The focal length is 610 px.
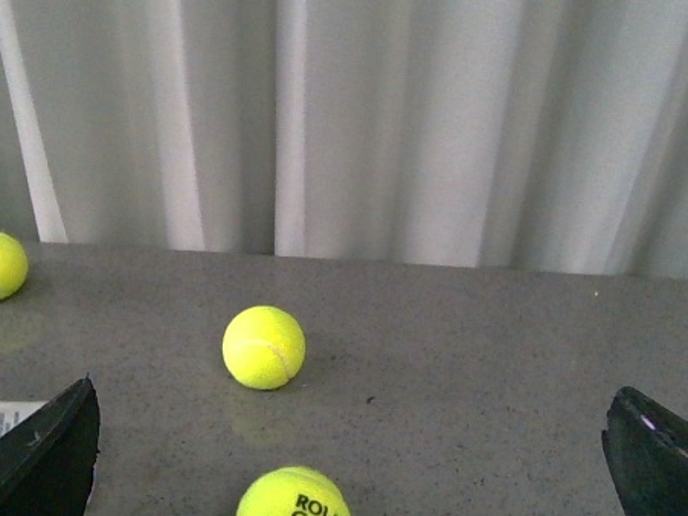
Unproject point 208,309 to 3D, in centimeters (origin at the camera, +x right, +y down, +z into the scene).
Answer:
(-13.6, 5.1, 60.0)

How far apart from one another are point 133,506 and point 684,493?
1.262ft

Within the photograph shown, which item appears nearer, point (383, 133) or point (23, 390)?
point (23, 390)

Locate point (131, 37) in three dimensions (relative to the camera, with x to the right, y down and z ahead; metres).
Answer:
(-0.217, -0.226, 0.606)

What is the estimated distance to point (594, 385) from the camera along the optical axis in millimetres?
544

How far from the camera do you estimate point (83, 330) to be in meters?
0.56

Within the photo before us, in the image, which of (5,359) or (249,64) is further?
(249,64)

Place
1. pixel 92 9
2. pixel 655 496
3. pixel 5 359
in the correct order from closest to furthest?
pixel 655 496 → pixel 5 359 → pixel 92 9

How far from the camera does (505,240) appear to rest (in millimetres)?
737

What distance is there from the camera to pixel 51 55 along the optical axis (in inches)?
22.96

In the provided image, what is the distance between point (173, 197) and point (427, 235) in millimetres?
294

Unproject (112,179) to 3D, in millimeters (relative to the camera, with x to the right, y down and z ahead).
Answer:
(-270, -92, 688)

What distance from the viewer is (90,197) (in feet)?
2.24

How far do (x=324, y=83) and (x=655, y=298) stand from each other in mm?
422

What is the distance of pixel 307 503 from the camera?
1.099 ft

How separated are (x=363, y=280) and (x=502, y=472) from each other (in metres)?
0.27

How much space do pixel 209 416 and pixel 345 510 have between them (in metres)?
0.16

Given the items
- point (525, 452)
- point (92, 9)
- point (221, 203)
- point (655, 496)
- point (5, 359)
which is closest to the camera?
point (655, 496)

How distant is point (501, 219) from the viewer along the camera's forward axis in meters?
0.72

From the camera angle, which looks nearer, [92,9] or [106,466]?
[106,466]

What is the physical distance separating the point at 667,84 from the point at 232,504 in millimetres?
545

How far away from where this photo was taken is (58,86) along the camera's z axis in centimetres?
60.1

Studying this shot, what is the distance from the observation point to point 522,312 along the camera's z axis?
63.8 cm
